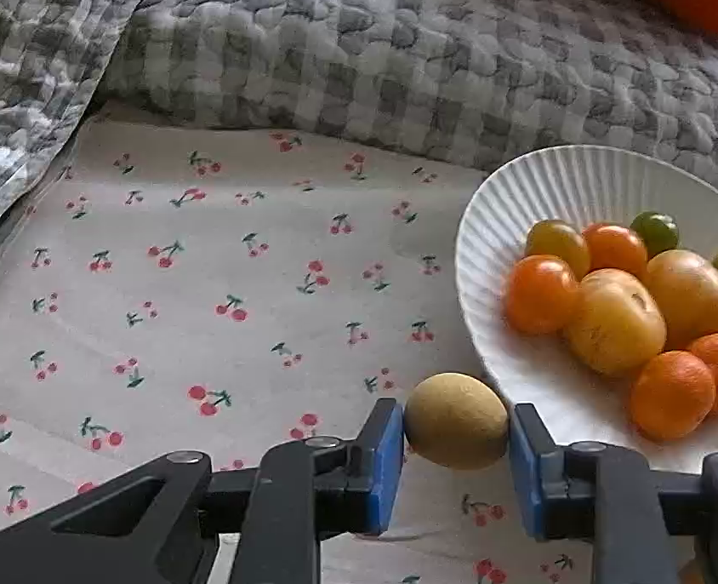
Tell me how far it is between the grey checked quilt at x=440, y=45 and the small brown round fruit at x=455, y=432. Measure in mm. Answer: 256mm
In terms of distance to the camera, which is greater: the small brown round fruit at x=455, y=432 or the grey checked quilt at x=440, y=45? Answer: the grey checked quilt
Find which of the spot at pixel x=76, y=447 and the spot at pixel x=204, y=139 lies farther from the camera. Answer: the spot at pixel x=204, y=139
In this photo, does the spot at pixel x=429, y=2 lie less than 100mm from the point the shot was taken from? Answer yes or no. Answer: no
